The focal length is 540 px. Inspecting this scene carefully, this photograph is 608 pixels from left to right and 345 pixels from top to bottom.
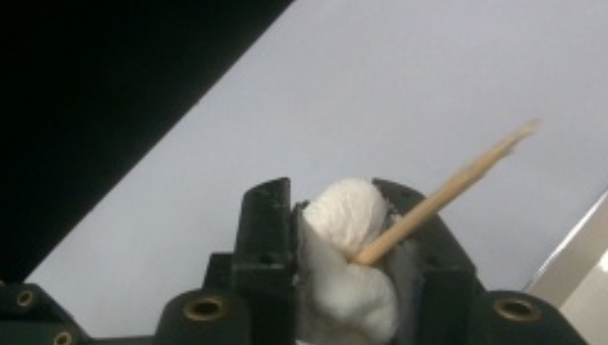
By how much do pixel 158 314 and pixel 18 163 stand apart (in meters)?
0.28

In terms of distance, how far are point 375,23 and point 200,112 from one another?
0.518 ft

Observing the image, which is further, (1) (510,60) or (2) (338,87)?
(2) (338,87)

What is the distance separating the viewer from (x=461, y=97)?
308mm

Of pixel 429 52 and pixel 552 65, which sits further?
pixel 429 52

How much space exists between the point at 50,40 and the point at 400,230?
1.615 ft

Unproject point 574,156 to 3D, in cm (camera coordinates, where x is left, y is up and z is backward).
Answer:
(-12.4, 0.7, -25.1)

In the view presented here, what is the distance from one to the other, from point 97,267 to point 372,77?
0.24 metres

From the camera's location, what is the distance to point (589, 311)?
207 millimetres

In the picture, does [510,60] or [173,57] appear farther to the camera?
[173,57]

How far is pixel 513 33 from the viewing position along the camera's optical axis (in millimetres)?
318

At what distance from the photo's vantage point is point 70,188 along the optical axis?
1.779ft

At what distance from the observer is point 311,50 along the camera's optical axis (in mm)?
415

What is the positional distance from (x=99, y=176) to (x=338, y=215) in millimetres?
508

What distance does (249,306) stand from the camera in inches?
3.02

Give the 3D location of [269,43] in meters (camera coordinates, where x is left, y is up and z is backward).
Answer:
(0.030, 0.109, -0.456)

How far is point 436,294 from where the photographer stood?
0.07 metres

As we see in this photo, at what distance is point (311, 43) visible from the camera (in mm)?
421

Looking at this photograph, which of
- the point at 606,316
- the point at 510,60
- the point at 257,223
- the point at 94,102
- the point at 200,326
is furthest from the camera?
the point at 94,102

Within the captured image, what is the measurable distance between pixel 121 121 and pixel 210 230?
0.25m

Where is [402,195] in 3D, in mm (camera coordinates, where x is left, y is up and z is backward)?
(-19, -5, -105)

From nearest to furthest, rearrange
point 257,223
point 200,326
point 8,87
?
point 200,326 → point 257,223 → point 8,87

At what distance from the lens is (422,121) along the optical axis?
31.2cm
